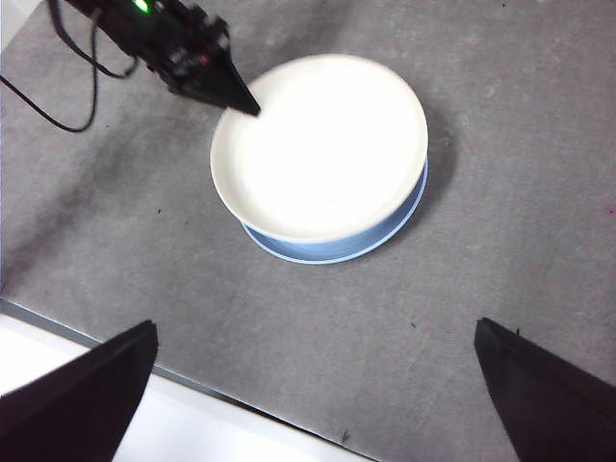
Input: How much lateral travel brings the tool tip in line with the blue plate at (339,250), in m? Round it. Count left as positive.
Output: -0.02
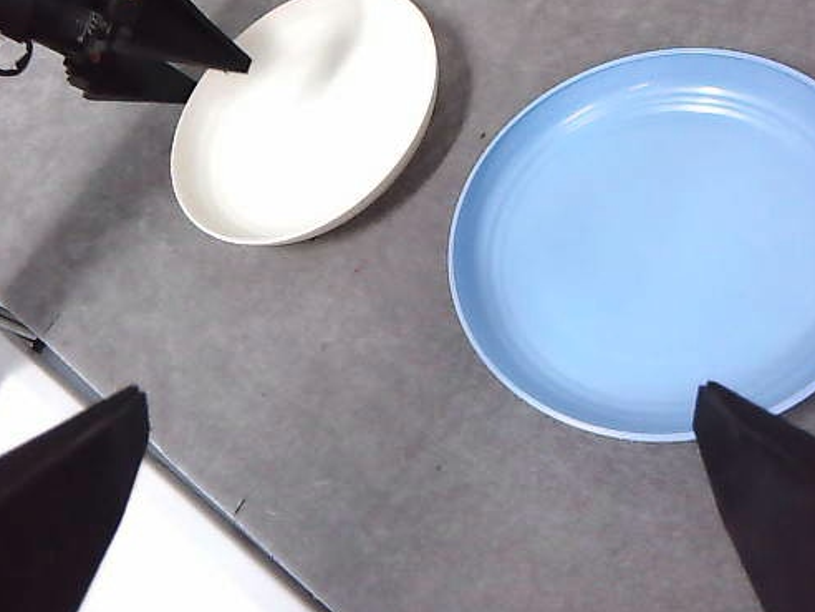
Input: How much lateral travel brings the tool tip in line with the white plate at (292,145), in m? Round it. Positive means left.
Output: 0.09
